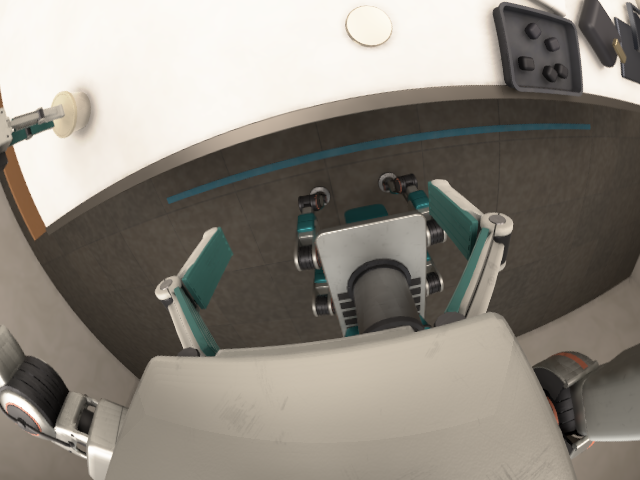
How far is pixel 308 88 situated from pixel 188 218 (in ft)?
3.74

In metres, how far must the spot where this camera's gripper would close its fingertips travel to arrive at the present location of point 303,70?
0.30

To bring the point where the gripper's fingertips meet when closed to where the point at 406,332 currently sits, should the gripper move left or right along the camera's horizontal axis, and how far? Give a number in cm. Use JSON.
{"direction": "right", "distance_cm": 1.8}

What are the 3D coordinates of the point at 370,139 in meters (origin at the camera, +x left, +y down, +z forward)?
(-0.221, -0.439, 1.056)

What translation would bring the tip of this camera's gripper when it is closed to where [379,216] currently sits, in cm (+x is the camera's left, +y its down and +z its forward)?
(-16.4, -5.2, 53.8)

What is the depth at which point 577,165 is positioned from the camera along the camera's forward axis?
1.02m

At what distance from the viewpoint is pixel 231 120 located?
38.3 centimetres

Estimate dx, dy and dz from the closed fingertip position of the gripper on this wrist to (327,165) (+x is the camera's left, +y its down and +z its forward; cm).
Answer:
(-3.1, -31.9, 95.0)

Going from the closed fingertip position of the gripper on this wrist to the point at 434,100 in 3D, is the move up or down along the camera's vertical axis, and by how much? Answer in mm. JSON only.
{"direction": "up", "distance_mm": 216}

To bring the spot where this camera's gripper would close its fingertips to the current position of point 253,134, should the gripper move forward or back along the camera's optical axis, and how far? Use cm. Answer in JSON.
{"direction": "forward", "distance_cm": 21.9}

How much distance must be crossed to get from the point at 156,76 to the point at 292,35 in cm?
25.0

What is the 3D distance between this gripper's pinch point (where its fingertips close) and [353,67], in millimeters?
309

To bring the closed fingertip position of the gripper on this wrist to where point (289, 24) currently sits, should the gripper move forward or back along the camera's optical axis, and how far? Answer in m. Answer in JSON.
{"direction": "forward", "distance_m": 0.128}

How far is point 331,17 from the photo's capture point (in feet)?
0.96

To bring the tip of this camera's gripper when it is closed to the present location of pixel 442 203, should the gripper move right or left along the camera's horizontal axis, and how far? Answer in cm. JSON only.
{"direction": "right", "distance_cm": 7.0}

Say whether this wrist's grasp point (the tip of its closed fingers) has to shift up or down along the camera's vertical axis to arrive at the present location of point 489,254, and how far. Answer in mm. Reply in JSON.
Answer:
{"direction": "down", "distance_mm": 20}

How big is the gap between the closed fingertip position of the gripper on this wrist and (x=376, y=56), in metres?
0.33

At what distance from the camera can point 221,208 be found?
123.2 cm

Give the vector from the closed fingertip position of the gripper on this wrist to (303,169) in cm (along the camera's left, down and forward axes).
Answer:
(7.7, -30.3, 96.0)

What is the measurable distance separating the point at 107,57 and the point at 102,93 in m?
0.08
